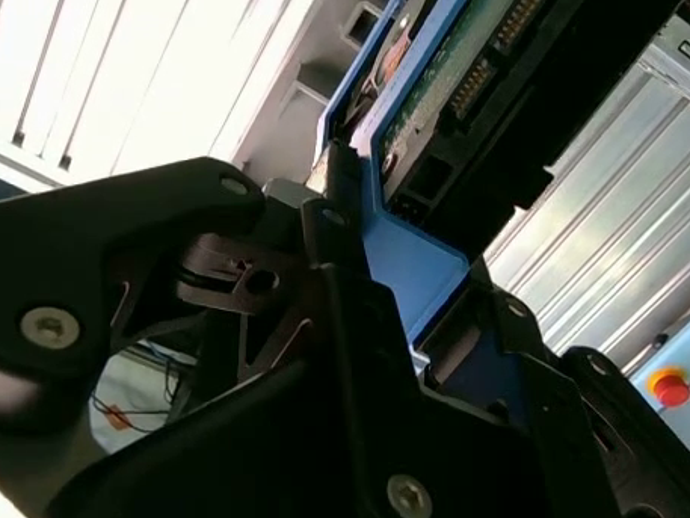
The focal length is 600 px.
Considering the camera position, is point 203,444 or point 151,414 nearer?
point 203,444

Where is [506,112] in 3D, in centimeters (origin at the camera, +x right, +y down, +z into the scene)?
(3.2, -2.9, 11.8)

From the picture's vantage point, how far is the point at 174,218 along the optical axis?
95mm

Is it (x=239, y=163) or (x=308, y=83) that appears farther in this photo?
(x=239, y=163)

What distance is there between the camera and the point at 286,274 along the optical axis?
11.0cm

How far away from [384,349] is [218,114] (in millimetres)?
420

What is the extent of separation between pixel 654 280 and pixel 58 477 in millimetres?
571

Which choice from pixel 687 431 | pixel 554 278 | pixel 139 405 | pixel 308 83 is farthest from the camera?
pixel 139 405

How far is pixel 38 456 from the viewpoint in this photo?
2.64 inches

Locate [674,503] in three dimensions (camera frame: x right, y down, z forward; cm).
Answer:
(5.4, 4.0, 9.7)

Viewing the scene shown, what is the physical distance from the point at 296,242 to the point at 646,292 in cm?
52.5

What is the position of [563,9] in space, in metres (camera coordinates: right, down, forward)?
(0.040, -0.046, 0.108)

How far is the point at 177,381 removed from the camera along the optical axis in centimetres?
143.8

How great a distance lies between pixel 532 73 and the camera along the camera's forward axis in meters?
0.113

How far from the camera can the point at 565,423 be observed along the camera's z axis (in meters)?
0.091

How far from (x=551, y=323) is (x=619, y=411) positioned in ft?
1.594

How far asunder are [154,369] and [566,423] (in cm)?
149.9

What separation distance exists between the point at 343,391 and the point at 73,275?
38 millimetres

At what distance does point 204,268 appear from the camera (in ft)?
0.345

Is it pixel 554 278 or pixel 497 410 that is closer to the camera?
pixel 497 410

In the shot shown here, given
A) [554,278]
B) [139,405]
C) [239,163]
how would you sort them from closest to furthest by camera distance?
[239,163] → [554,278] → [139,405]

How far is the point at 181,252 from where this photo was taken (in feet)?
0.340

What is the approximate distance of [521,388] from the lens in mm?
96
